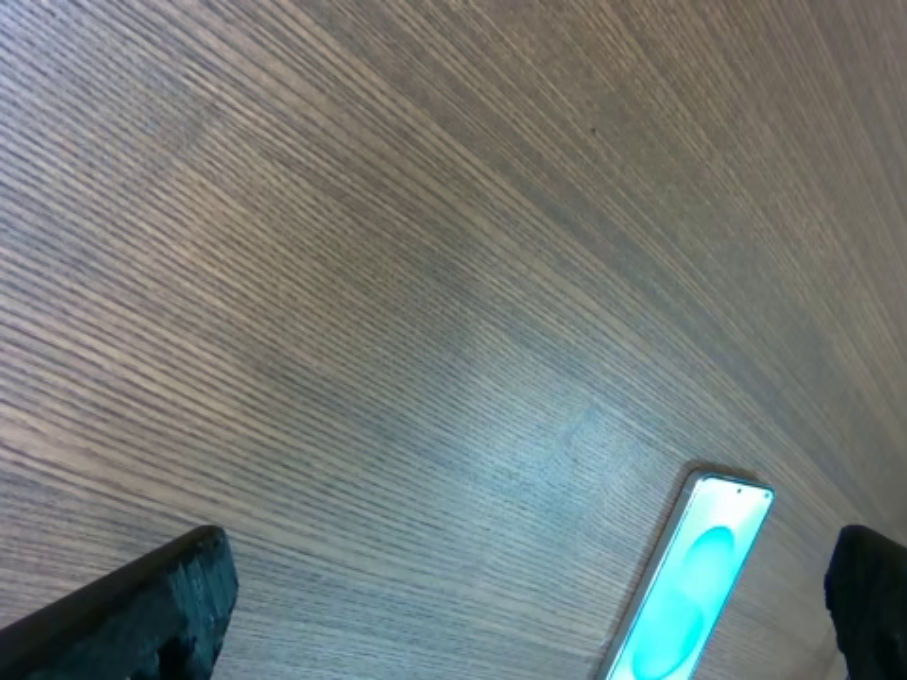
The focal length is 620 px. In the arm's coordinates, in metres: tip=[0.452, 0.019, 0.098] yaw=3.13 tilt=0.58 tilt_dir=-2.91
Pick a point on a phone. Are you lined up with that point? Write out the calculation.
Phone: at (720, 509)
Where the gripper would land: (331, 352)
Gap right in the picture ≈ 0.180 m
Gap up in the picture ≈ -0.116 m
Picture right, in the arm's axes = (cos(yaw), sin(yaw)) = (cos(3.13), sin(3.13)) = (-1.000, 0.012)
Picture up, in the arm's axes = (-sin(yaw), cos(yaw)) = (-0.012, -1.000)
Move = gap right × picture right + gap up × picture up = 0.180 × (-1.000, 0.012) + (-0.116) × (-0.012, -1.000) = (-0.179, 0.118) m
Target = tip + move = (0.452, 0.019) + (-0.179, 0.118) = (0.273, 0.137) m
Distance to move = √((-0.179)² + 0.118²) = 0.214 m
Lined up (within 0.02 m)? 0.214 ≥ 0.02, so no
